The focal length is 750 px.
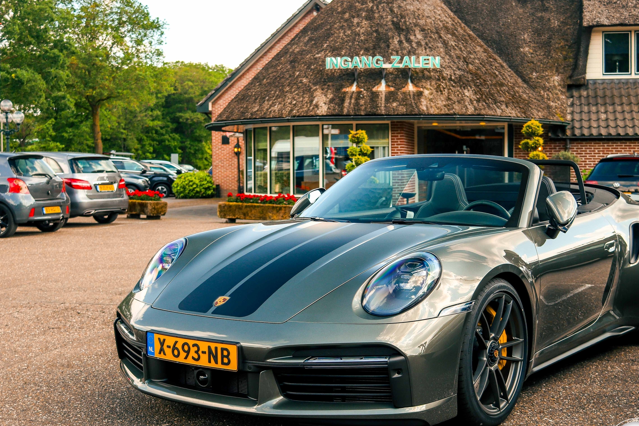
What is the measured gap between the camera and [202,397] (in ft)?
11.0

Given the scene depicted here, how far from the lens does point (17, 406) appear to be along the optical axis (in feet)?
13.4

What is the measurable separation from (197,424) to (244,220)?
14987 mm

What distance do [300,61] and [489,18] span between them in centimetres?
717

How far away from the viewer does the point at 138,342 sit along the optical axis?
11.8 ft

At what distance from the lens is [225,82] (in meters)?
30.5

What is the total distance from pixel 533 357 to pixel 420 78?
17.0 m

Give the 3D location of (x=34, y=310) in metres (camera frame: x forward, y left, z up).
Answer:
(6.82, 2.56, -0.87)

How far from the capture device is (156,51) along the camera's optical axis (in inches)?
2302

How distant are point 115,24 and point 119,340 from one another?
55751 millimetres

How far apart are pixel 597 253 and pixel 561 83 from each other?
764 inches

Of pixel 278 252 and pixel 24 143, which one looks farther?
pixel 24 143

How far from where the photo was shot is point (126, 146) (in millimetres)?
74041

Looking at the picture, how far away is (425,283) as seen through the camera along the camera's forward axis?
3388mm

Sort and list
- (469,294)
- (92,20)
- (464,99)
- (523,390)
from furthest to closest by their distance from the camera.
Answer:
(92,20) > (464,99) > (523,390) > (469,294)

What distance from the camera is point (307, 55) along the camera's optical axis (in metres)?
22.0

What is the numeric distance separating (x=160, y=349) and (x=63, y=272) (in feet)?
20.7

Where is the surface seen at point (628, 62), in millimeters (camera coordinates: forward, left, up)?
(22756, -9478, 4623)

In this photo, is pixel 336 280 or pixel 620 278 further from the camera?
pixel 620 278

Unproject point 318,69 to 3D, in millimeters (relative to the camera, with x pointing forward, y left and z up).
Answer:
(21229, 35, 4065)

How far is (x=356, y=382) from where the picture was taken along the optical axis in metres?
3.21

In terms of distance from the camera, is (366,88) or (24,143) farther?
(24,143)

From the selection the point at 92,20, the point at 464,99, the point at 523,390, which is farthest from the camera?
the point at 92,20
